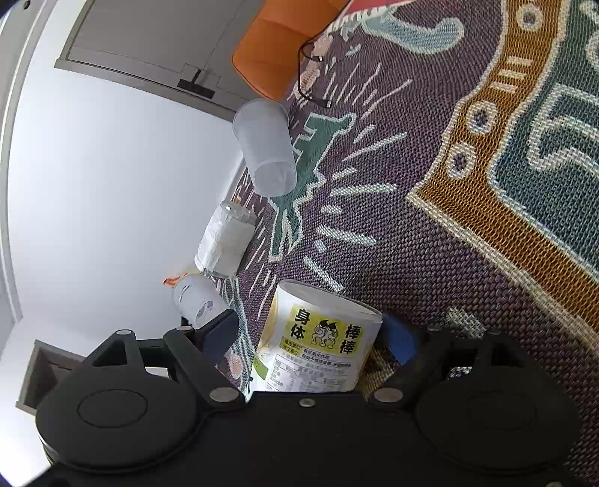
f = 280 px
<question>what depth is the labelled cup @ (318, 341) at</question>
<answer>approximately 0.112 m</answer>
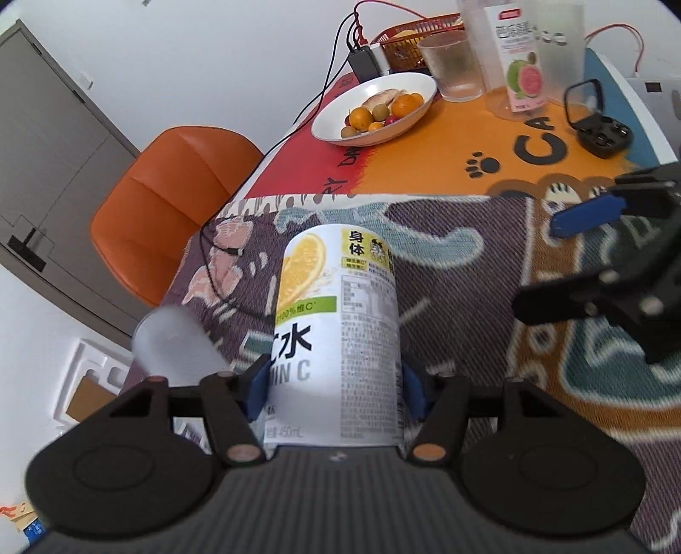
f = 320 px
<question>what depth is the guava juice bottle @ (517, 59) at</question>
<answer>approximately 0.241 m</answer>
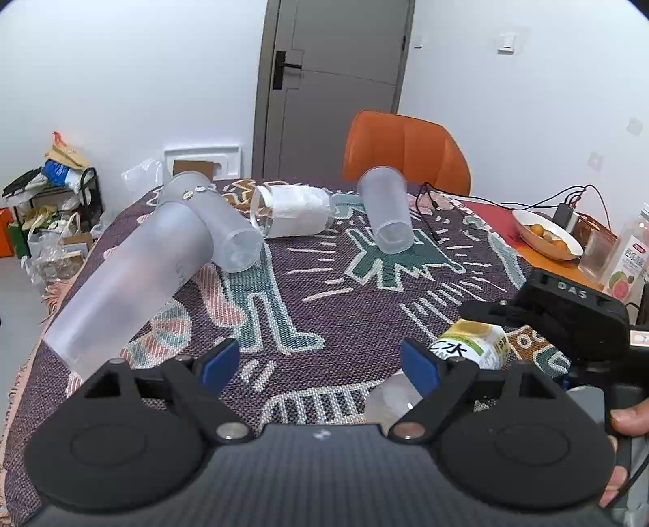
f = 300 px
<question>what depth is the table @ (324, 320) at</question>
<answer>approximately 0.287 m</answer>
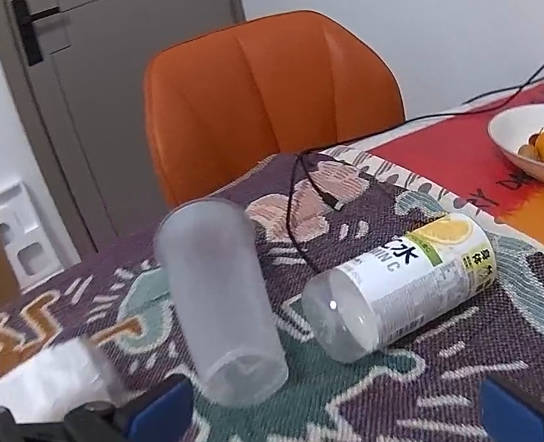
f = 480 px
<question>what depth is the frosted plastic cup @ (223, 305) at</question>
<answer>approximately 0.304 m</answer>
